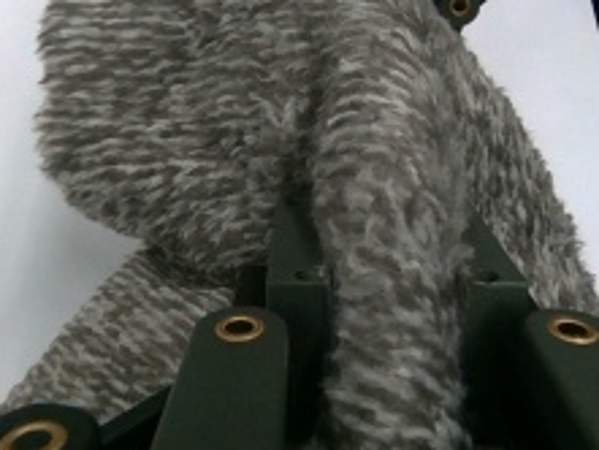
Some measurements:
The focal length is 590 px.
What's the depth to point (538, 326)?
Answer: Approximately 0.072m
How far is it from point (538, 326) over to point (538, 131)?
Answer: Approximately 0.155m
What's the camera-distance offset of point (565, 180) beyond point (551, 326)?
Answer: Approximately 0.129m
